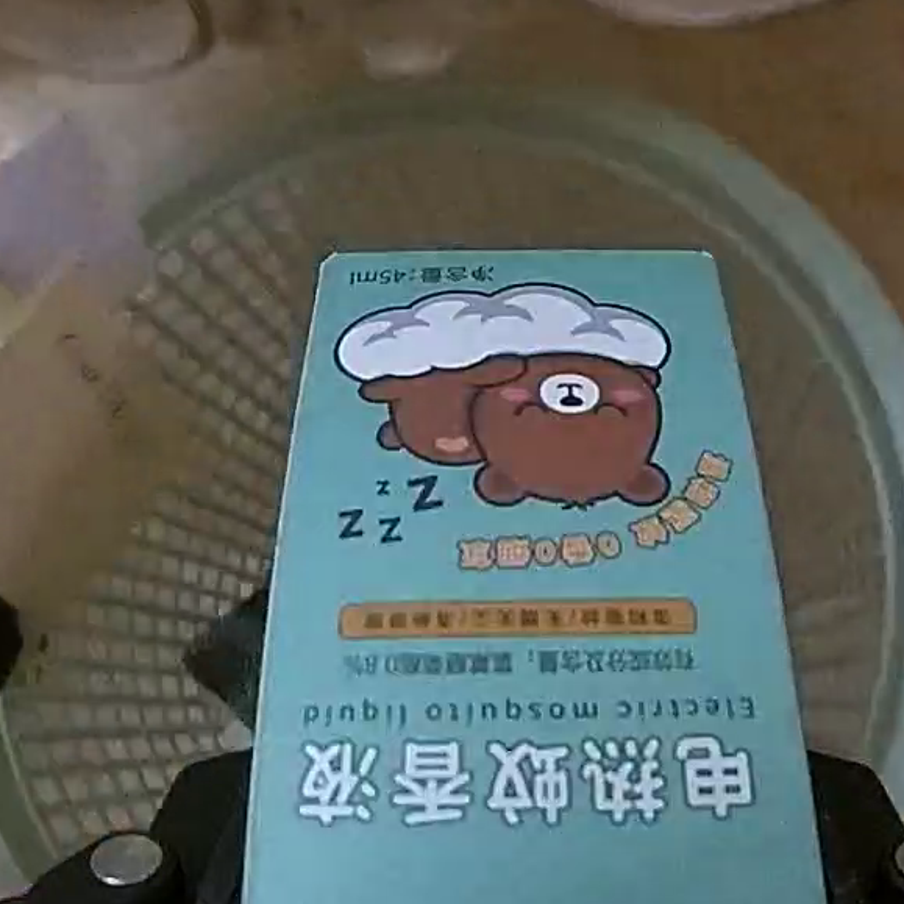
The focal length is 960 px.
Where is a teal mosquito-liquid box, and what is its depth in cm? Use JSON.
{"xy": [533, 815], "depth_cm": 7.1}
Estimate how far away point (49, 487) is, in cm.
13.0
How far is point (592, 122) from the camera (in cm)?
21.8
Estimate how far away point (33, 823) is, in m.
0.208
